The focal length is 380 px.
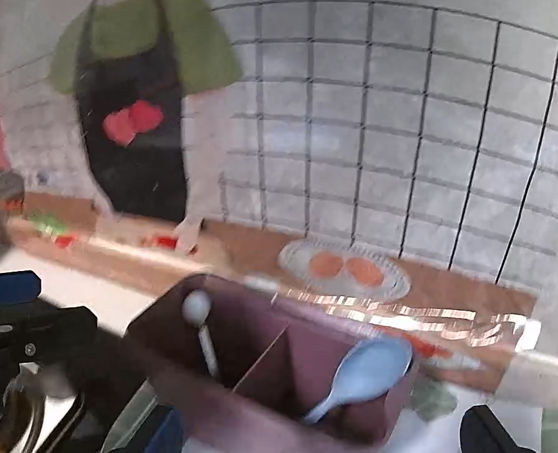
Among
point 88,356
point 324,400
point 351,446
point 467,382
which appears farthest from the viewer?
point 88,356

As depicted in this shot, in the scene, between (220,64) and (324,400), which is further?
(220,64)

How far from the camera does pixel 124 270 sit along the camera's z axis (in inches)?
17.82

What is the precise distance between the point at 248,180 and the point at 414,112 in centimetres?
14.9

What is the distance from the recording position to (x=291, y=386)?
269 millimetres

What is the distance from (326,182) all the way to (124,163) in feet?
0.733

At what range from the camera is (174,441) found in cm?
9.3

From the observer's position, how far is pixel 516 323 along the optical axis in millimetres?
262

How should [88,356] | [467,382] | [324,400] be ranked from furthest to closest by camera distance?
[88,356], [467,382], [324,400]

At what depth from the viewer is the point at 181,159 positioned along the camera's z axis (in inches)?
13.68

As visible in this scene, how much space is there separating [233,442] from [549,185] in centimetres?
28.2

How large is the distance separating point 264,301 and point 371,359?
0.090 metres

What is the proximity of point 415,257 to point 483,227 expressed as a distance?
60 mm

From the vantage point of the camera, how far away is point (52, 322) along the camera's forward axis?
0.443 ft

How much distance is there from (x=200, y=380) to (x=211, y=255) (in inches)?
7.41

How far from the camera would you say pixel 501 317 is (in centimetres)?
26.8

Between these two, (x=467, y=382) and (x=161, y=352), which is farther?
(x=467, y=382)

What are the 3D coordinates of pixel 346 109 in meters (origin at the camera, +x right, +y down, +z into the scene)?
(0.045, -0.084, 0.260)

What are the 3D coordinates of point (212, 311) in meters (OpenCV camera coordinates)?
(-0.053, 0.066, 0.296)

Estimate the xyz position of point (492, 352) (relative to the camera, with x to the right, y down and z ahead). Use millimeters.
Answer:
(182, 102, 275)

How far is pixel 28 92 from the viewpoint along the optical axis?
408 millimetres

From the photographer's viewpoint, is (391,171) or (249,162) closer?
(391,171)

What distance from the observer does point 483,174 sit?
233 millimetres
